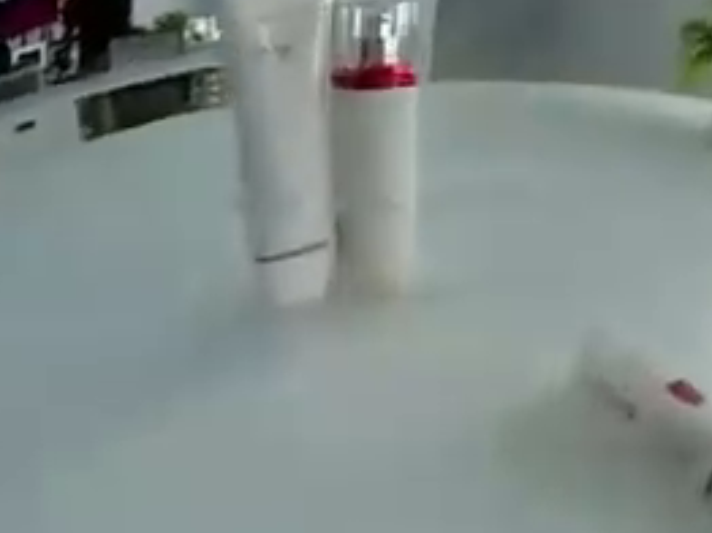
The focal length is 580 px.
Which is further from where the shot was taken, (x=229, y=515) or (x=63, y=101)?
(x=63, y=101)

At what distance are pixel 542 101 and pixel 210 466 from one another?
938mm

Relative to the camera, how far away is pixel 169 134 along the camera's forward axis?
0.823 metres

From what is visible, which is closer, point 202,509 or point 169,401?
point 202,509

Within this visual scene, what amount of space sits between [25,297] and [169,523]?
0.273 meters

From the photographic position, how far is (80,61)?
3.593 metres

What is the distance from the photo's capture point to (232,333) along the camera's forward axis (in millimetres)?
305

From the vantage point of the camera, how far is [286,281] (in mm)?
311

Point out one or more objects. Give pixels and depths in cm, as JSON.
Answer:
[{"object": "white table", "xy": [93, 409], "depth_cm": 25.6}, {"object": "tall white tube", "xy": [283, 123], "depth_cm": 27.3}, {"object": "red-collared bottle", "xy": [373, 137], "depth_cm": 29.0}]

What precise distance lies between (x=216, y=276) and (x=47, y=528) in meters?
0.203

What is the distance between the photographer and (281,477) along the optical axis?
20.8 centimetres

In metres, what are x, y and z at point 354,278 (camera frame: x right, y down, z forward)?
(-0.001, 0.007, 0.325)

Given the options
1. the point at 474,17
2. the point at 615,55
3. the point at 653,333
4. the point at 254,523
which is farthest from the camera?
the point at 474,17

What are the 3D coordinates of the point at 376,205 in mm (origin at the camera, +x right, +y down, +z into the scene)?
(10, -33, 307)

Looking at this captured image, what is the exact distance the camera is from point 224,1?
0.246 m

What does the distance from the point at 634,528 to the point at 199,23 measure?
5.142m

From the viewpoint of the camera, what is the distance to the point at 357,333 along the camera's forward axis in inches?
11.65

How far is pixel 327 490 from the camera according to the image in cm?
20.0
